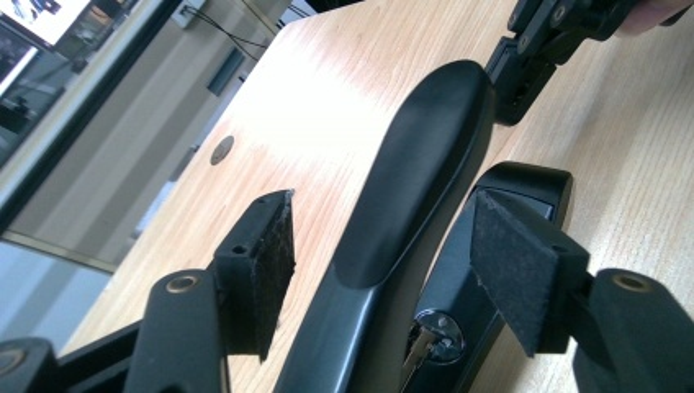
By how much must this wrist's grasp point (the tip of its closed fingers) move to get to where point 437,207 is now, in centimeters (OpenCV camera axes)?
(2.1, -0.4, 0.8)

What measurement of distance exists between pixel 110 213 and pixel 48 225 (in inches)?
7.26

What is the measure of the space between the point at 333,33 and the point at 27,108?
1730mm

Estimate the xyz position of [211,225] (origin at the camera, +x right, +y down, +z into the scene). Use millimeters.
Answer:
(-157, 33, 411)

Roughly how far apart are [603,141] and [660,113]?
2.7 centimetres

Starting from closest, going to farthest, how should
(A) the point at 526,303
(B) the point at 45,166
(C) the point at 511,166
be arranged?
(A) the point at 526,303
(C) the point at 511,166
(B) the point at 45,166

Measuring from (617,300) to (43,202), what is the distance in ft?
5.109

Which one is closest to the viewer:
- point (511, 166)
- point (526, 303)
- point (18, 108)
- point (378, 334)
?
point (526, 303)

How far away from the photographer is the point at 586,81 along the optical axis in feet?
0.693

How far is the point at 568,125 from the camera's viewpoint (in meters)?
0.205

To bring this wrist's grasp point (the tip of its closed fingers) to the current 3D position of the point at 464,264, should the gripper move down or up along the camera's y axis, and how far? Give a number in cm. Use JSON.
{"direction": "down", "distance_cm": 2.9}

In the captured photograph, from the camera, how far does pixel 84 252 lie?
129.3cm

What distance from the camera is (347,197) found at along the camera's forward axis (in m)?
0.291

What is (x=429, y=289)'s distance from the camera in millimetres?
192

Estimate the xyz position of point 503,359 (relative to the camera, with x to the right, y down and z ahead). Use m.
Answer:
(0.074, 0.078, 0.169)

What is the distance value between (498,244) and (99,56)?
1578 millimetres

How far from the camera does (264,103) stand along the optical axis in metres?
0.491

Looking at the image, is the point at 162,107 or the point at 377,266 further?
the point at 162,107

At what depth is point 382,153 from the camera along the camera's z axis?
0.138 m

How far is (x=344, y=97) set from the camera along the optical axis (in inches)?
14.53

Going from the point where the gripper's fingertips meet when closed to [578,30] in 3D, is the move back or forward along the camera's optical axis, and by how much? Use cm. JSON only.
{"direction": "forward", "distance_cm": 2.1}

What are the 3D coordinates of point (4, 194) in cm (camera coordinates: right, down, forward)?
(-96.5, -0.6, 99.2)

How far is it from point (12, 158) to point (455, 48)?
158.5 cm

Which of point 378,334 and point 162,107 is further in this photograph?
point 162,107

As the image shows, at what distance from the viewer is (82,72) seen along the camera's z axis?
50.61 inches

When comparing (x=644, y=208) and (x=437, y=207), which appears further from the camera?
(x=644, y=208)

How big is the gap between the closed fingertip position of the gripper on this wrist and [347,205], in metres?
0.173
